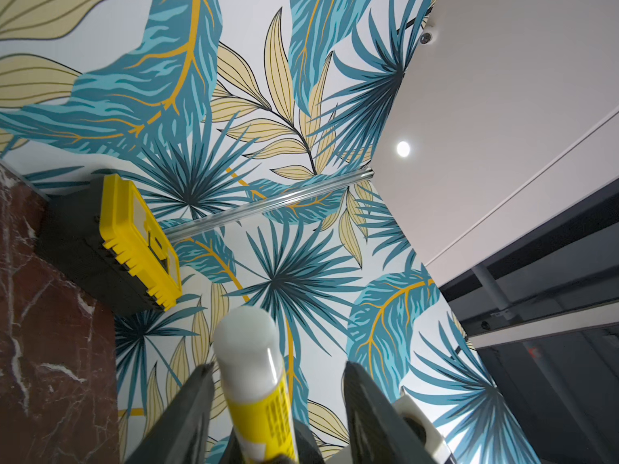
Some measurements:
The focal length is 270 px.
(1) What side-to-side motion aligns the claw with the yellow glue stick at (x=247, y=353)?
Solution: left by 1.0 cm
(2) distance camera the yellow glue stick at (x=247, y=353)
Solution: about 8.7 cm
